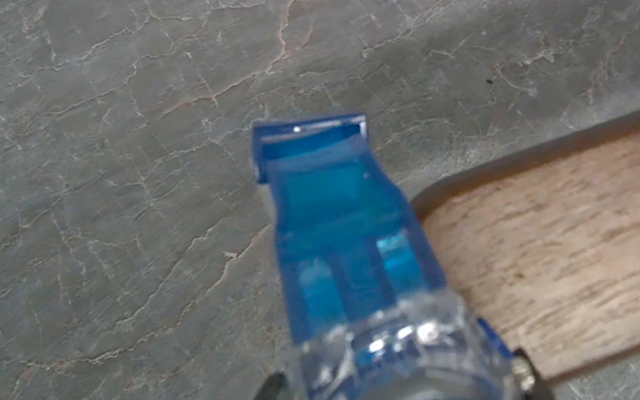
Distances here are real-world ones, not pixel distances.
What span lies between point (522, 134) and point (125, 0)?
0.264 m

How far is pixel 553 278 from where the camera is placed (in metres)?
0.113

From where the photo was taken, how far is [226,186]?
30.2cm

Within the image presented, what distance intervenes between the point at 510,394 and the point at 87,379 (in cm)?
25.1

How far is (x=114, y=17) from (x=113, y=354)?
19.1 centimetres

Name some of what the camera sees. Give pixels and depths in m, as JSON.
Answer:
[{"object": "translucent blue plastic watch", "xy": [382, 338], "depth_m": 0.076}, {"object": "grey stone-look tabletop", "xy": [52, 108], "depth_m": 0.337}]

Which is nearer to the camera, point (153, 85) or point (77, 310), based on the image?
point (77, 310)

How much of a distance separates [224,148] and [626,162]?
23.3 cm

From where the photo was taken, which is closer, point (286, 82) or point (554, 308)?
point (554, 308)

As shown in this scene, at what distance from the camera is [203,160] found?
0.309m

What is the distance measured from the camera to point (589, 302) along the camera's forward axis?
11.3 centimetres

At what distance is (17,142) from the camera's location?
1.096 ft

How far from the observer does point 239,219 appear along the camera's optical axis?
295 mm

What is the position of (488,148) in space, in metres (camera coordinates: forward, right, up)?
(0.281, 0.093, 0.027)

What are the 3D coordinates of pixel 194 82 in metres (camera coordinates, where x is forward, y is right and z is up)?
(0.326, -0.073, 0.068)

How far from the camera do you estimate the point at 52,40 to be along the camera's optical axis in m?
0.354

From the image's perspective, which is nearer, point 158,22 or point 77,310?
point 77,310

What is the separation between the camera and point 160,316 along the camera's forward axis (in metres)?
0.288
